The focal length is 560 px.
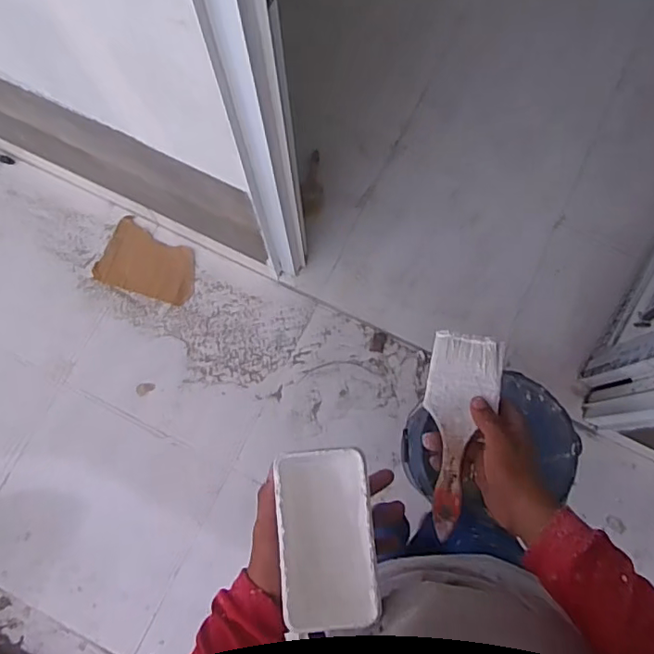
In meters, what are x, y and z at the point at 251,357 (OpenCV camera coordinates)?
(-0.203, 0.081, 1.501)

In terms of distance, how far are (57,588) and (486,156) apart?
1630mm

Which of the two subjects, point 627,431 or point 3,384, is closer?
point 627,431

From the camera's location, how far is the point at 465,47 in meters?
1.74

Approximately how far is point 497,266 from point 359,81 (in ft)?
2.13

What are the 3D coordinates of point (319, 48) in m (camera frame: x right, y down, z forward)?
(-0.023, -0.805, 1.613)

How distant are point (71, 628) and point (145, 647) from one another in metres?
0.20

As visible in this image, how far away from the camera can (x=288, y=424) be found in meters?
1.46

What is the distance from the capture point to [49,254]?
156.9cm

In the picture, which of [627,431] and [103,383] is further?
[103,383]

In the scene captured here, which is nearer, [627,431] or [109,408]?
[627,431]

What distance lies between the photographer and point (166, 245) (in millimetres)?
1581

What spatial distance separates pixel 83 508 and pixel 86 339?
0.44 meters

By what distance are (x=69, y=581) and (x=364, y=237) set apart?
3.850 feet

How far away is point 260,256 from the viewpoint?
134.8cm

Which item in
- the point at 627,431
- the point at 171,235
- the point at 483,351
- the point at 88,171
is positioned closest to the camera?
the point at 483,351

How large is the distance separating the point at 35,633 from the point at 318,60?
170.4 centimetres

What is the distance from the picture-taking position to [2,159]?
163.4cm

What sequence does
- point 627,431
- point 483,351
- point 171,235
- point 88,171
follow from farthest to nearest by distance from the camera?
1. point 171,235
2. point 88,171
3. point 627,431
4. point 483,351

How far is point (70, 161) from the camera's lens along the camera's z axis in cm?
139.3

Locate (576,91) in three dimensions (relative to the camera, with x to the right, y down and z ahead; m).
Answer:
(0.752, -0.710, 1.680)

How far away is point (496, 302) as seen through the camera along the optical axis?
147.2 cm

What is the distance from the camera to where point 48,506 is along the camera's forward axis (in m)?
1.45
